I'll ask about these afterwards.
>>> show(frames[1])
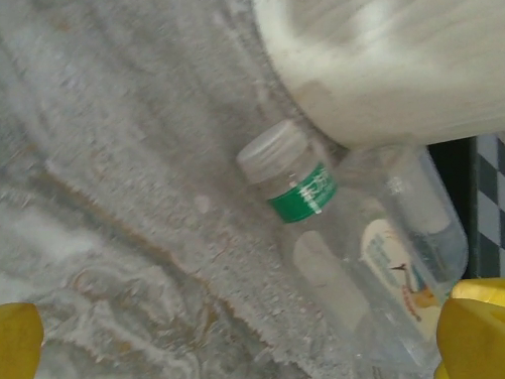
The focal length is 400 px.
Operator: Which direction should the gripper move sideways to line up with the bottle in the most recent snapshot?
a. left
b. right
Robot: b. right
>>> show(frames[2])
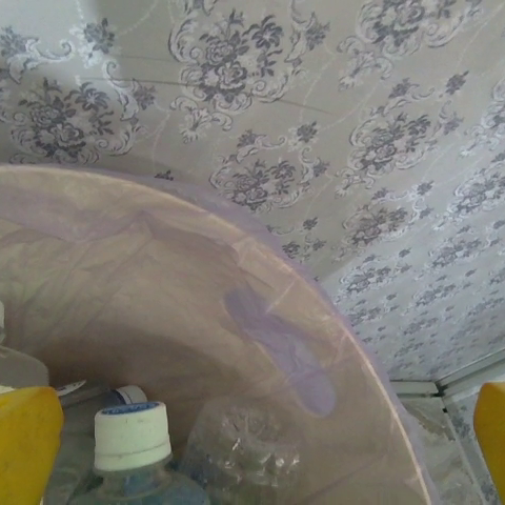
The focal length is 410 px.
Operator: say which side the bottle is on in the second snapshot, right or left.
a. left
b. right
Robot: a. left
